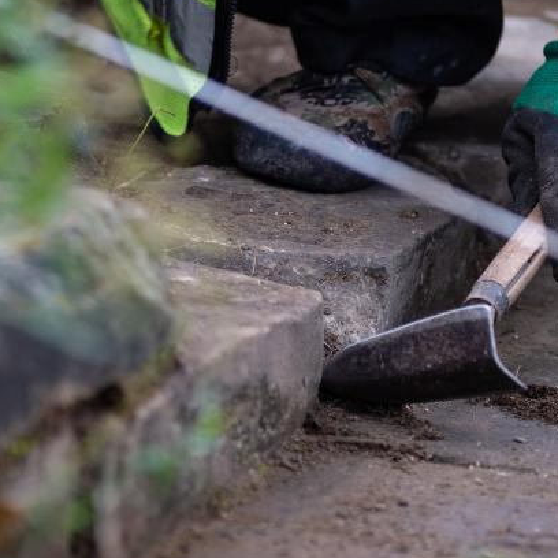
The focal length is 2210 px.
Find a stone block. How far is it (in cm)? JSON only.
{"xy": [322, 245], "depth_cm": 223.1}
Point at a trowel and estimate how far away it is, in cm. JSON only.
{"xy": [458, 330], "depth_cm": 200.2}
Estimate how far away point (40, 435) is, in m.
1.542
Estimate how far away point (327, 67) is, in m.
2.497
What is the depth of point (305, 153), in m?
2.384
